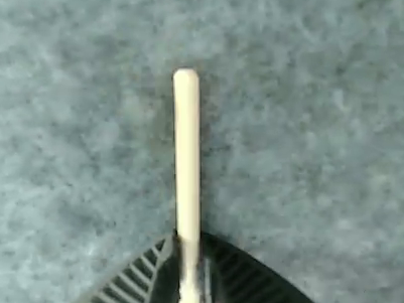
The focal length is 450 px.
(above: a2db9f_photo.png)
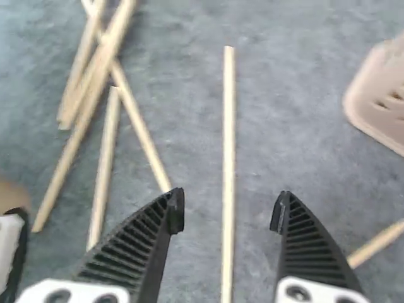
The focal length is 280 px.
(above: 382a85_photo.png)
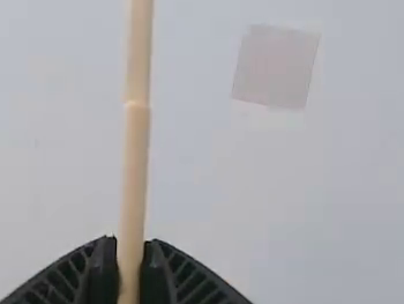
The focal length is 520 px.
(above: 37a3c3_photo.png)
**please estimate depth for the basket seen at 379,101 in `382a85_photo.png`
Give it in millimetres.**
177

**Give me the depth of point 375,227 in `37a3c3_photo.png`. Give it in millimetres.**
396

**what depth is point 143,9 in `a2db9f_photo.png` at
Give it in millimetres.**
99

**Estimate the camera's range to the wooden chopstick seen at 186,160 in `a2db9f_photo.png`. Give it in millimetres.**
108

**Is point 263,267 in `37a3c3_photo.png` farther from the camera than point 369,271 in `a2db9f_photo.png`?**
yes

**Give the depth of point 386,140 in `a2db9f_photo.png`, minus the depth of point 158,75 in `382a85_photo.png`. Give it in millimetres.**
-111

